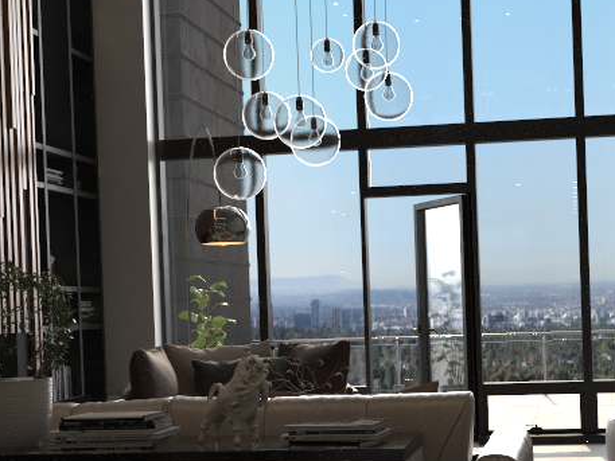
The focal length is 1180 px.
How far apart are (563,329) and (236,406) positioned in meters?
6.08

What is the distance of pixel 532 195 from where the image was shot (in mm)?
9211

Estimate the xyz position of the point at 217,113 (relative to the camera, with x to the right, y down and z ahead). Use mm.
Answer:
(-725, -944, 9819)

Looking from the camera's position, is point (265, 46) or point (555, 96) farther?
point (555, 96)

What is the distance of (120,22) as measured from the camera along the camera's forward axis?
976 cm

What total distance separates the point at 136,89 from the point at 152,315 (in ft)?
5.95

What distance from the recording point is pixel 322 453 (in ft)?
10.5

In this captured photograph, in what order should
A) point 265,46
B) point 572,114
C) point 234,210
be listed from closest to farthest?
point 265,46 < point 234,210 < point 572,114

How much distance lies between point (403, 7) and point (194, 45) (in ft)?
5.72

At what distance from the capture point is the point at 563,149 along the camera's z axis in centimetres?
918

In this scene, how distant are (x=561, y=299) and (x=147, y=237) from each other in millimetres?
3341

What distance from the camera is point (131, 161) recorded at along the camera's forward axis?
9.67 m

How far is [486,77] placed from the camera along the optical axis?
9347mm

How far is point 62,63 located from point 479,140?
3257 millimetres

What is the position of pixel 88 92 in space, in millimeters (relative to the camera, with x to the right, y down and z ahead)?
(-1744, -1096, 9746)

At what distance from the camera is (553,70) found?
9233 millimetres

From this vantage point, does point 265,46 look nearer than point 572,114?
Yes

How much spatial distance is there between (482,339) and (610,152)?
177 centimetres

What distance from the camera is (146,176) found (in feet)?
31.6

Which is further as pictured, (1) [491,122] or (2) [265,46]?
(1) [491,122]

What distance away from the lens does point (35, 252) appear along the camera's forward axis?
8.19 meters

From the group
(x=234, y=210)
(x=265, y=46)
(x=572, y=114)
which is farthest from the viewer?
(x=572, y=114)

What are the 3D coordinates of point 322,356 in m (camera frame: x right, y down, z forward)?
(0.10, 0.82, 7.60)
